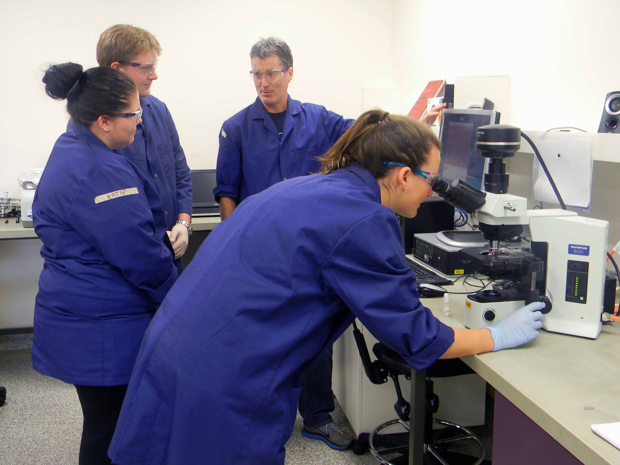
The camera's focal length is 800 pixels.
lens-to-computer monitor distance ... 2.97 m
the safety glasses at <414, 170> vs the white paper at <564, 167> nearer ... the safety glasses
the microscope at <537, 264> z-depth ... 2.15 m
the surface at <471, 67>/the surface at <3, 80> farther from lens ... the surface at <3, 80>
